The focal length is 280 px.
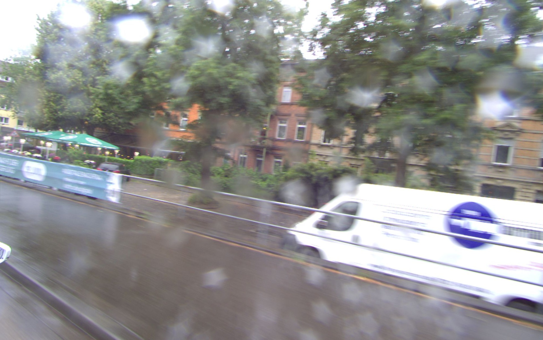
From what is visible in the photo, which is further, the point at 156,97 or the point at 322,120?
the point at 156,97

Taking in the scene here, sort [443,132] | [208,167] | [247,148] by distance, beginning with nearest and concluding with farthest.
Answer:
[443,132] < [208,167] < [247,148]

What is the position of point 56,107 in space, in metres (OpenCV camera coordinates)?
(-21.21, -6.59, 27.45)

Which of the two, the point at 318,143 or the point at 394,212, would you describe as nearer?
the point at 394,212

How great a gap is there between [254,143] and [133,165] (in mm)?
12331

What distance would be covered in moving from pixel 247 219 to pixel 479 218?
1080 centimetres

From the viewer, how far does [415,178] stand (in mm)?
20263

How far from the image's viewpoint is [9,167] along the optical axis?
9333mm

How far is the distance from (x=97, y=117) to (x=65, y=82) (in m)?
4.00

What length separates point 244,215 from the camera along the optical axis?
50.6 ft

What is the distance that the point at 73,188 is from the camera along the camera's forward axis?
7.70 m

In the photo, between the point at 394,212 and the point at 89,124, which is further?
the point at 89,124

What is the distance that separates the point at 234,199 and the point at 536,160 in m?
22.1

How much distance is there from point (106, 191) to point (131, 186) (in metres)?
15.2

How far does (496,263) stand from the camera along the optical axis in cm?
521

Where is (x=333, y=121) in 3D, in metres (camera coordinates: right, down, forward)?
(2.49, -2.22, 11.51)

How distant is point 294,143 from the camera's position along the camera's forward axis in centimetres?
2802

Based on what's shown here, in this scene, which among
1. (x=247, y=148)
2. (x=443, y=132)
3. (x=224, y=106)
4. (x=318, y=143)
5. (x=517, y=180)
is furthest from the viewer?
(x=247, y=148)

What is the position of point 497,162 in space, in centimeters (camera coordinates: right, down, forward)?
(1716, -113, 2135)

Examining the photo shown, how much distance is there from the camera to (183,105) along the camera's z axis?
402 inches

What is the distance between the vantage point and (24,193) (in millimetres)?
8778

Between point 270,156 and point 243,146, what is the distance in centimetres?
347

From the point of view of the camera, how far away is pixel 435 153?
46.3 ft
